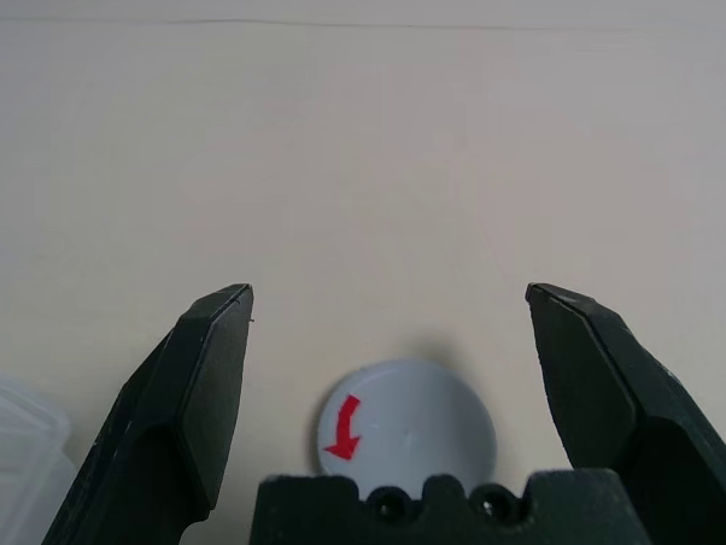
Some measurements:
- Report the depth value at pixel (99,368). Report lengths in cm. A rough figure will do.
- Relative to the camera, pixel (99,368) sits at a depth of 16 centimetres.
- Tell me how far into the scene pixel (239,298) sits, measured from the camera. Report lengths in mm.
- Pixel (239,298) has a depth from the camera of 115 millimetres.
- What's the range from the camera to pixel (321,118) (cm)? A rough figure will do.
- The camera sees pixel (321,118) at a depth of 27 centimetres.
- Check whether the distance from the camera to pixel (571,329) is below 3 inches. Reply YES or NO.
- NO
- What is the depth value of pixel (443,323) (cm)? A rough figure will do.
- Along the camera's viewing axis, pixel (443,323) is 17 centimetres out.
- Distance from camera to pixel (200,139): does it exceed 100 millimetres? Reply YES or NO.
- YES
